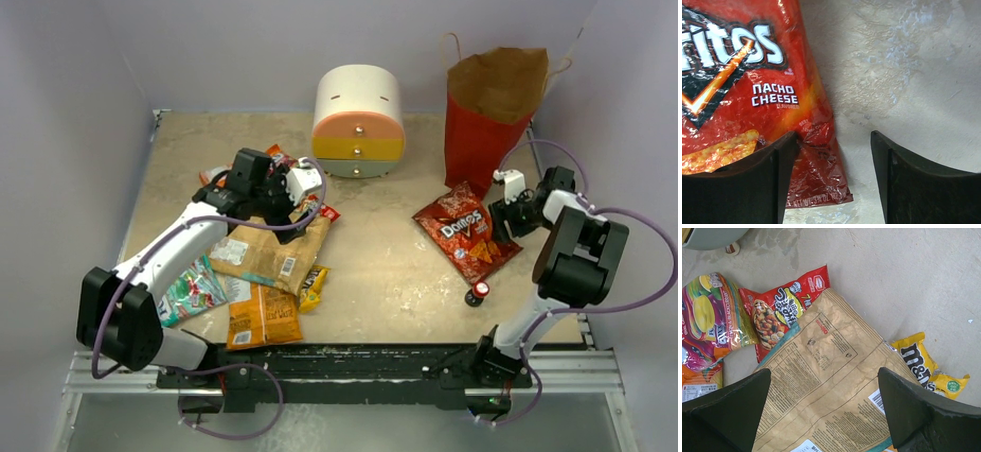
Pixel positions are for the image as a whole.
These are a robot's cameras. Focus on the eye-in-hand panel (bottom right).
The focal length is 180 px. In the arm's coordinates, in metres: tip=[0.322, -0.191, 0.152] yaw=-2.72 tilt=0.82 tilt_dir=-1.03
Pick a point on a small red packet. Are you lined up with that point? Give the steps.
Small red packet: at (776, 314)
Spot straight below the gripper: (835, 360)
Gap right in the picture ≈ -0.082 m
Gap up in the picture ≈ 0.060 m
Picture right, in the arm's axes = (cos(yaw), sin(yaw)) = (cos(-2.72), sin(-2.72)) = (-0.912, -0.409)
Picture up, in the arm's axes = (-sin(yaw), cos(yaw)) = (0.409, -0.912)
Move = gap right × picture right + gap up × picture up = -0.082 × (-0.912, -0.409) + 0.060 × (0.409, -0.912) = (0.099, -0.021) m
Goal = tip + move = (0.322, -0.191) + (0.099, -0.021) = (0.421, -0.212) m
Distance to move = √(0.099² + (-0.021)²) = 0.101 m
Lined up (within 0.02 m)? 0.101 ≥ 0.02, so no
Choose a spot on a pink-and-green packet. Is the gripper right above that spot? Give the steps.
Pink-and-green packet: at (708, 317)
Spot straight below the gripper: (835, 360)
Gap right in the picture ≈ -0.180 m
Gap up in the picture ≈ 0.058 m
Picture right, in the arm's axes = (cos(yaw), sin(yaw)) = (cos(-2.72), sin(-2.72)) = (-0.912, -0.409)
Picture up, in the arm's axes = (-sin(yaw), cos(yaw)) = (0.409, -0.912)
Move = gap right × picture right + gap up × picture up = -0.180 × (-0.912, -0.409) + 0.058 × (0.409, -0.912) = (0.188, 0.021) m
Goal = tip + move = (0.322, -0.191) + (0.188, 0.021) = (0.510, -0.170) m
Distance to move = √(0.188² + 0.021²) = 0.189 m
Lined up (within 0.02 m)? 0.189 ≥ 0.02, so no
